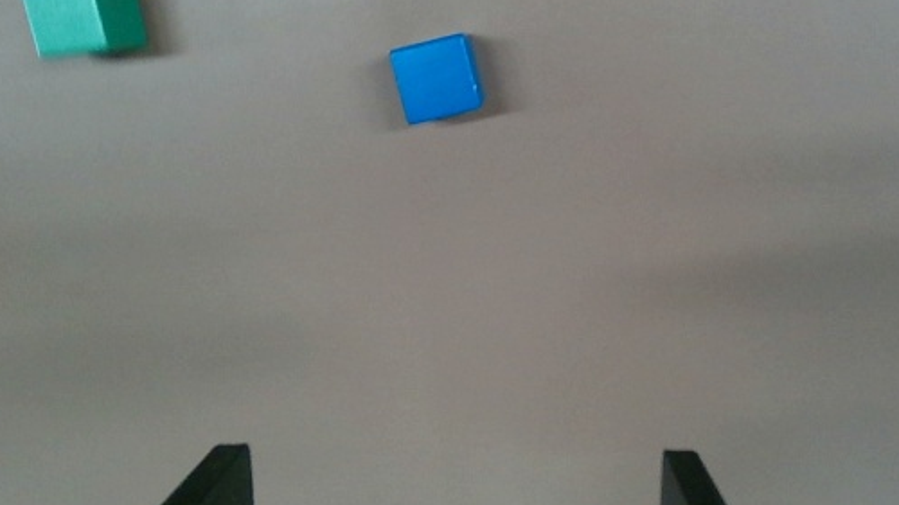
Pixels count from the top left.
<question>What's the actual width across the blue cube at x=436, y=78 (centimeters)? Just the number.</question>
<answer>5.6</answer>
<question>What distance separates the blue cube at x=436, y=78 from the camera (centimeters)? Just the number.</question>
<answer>44.6</answer>
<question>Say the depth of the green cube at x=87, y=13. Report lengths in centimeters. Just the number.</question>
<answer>44.3</answer>
